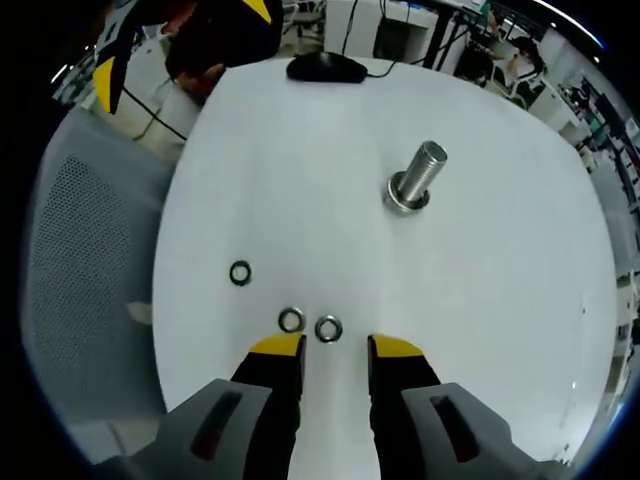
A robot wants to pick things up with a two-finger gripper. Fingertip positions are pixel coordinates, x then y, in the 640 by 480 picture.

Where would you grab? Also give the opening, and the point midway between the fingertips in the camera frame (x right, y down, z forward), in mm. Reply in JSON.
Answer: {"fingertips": [[393, 162], [440, 195]], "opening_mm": 41, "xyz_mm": [64, -47, 135]}

